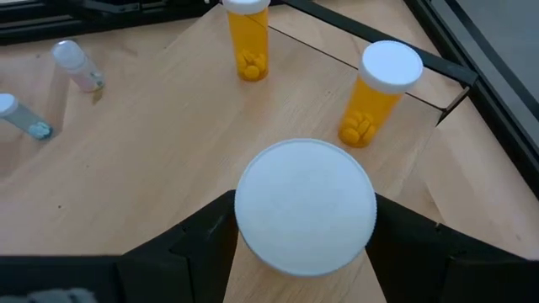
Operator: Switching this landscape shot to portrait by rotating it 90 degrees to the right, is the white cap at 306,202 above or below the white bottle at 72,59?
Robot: Below
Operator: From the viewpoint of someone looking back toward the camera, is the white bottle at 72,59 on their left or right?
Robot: Right
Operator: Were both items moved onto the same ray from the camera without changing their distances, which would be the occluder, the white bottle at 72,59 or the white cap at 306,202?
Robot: The white cap
